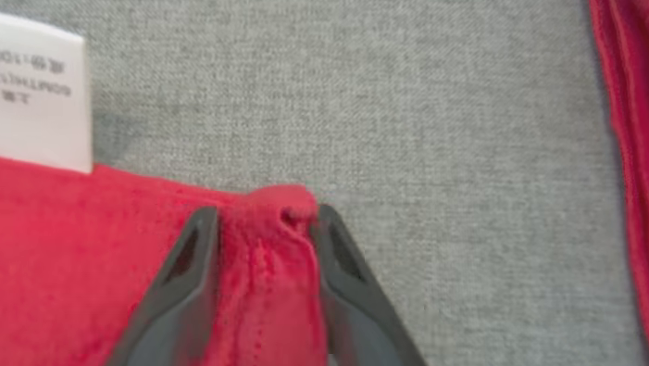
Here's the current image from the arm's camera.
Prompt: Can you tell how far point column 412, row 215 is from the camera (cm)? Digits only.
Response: 11

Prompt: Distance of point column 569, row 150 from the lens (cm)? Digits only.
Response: 12

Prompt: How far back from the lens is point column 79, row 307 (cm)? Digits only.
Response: 8

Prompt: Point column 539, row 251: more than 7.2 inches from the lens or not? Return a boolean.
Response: False

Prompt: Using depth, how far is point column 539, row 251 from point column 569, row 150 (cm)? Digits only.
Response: 3

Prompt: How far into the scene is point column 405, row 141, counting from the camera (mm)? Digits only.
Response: 110

